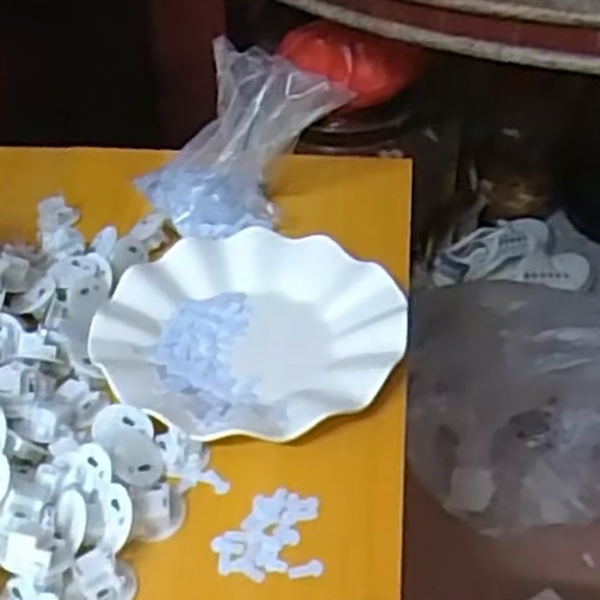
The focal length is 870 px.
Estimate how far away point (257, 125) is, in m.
0.587
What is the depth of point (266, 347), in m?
0.525
